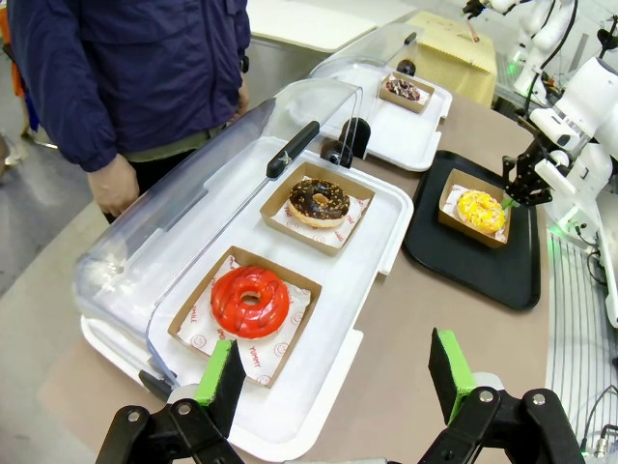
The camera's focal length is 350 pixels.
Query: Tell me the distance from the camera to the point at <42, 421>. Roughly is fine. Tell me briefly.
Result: Approximately 95 cm.
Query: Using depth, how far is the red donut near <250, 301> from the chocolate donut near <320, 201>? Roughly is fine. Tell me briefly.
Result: Just about 20 cm.
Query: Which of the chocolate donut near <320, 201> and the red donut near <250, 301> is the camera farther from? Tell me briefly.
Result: The chocolate donut sits farther back.
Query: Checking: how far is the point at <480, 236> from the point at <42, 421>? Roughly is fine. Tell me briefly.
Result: About 158 cm apart.
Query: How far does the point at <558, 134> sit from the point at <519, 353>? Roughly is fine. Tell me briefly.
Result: That's roughly 33 cm.
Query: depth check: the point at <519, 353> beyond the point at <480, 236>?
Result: Nope
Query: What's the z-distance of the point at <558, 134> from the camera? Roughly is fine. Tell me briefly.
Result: 42 cm, roughly.
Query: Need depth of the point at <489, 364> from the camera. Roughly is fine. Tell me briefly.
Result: The camera is 41 cm from the point at <489, 364>.
